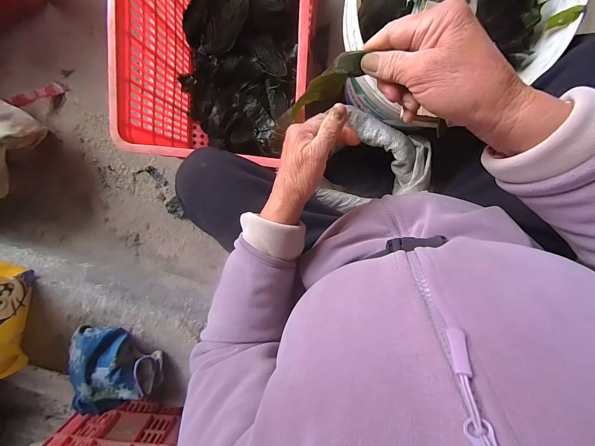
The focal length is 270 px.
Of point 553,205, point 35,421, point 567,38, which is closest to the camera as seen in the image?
point 553,205

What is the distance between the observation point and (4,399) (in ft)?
3.119

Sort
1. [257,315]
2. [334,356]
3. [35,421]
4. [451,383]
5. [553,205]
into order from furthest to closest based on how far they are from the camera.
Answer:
1. [35,421]
2. [257,315]
3. [553,205]
4. [334,356]
5. [451,383]

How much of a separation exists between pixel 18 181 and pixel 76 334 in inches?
22.25

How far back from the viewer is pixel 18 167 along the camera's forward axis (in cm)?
77.9

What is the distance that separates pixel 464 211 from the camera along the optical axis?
292mm

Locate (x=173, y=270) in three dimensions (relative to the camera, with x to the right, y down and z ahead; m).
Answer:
(-0.378, 0.144, 0.822)

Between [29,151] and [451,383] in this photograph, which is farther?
[29,151]

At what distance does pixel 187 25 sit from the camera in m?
0.699

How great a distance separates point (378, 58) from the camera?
21.8 cm

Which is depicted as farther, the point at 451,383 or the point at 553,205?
the point at 553,205

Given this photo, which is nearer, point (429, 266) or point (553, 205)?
point (429, 266)

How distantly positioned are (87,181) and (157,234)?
0.285m

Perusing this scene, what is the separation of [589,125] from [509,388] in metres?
0.170

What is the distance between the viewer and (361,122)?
1.877 feet

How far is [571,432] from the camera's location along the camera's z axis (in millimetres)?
108

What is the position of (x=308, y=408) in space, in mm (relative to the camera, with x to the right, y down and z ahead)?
(7, 109, 157)

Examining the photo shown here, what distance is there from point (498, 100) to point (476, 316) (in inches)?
5.62

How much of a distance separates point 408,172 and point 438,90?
0.433 meters

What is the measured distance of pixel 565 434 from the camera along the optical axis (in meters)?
0.108

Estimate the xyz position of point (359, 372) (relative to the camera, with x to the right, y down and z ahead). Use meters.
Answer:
(0.037, 0.089, 0.160)

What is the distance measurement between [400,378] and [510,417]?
0.152ft

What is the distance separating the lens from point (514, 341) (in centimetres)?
13.8
